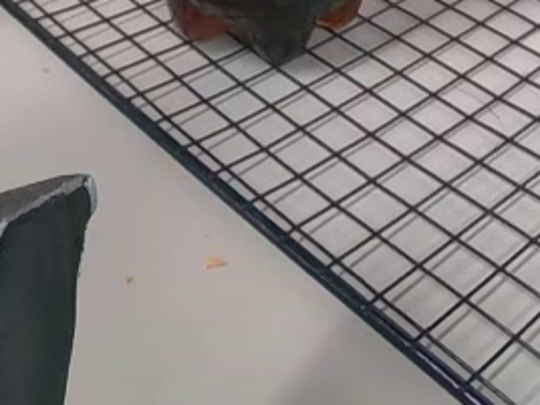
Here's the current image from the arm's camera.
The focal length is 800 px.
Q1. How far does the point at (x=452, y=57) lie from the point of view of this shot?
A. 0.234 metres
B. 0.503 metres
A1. A

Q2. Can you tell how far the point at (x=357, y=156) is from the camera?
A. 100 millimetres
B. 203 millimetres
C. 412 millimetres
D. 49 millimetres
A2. B

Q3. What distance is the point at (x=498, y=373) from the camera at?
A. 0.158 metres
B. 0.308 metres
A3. A

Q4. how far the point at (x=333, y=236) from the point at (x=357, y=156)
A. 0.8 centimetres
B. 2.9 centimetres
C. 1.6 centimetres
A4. B

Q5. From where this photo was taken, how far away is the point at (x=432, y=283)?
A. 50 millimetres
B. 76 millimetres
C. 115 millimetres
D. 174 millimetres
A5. D

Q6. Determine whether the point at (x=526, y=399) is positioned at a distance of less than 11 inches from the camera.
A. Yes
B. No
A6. A

